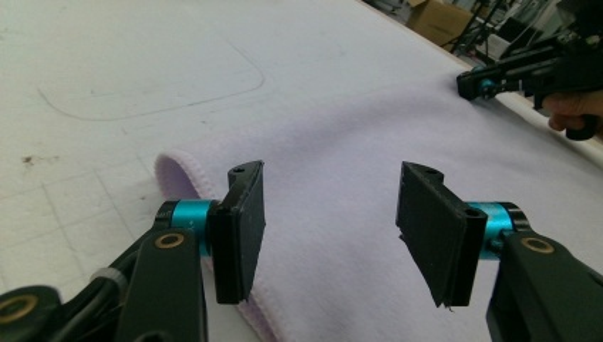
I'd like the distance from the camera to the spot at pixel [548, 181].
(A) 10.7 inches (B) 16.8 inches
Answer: (A)
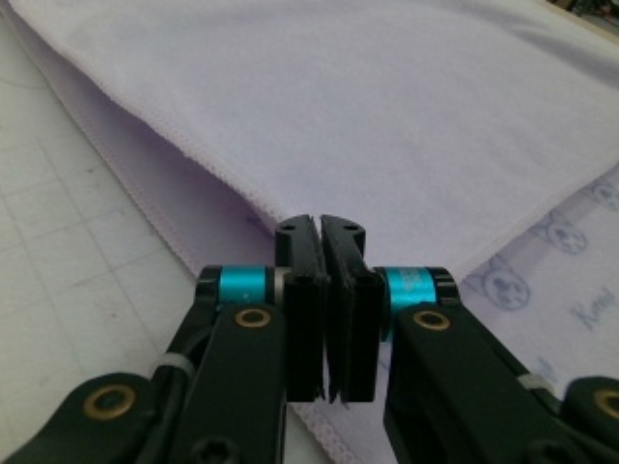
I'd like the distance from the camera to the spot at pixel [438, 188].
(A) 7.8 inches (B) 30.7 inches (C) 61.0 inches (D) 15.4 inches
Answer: (A)
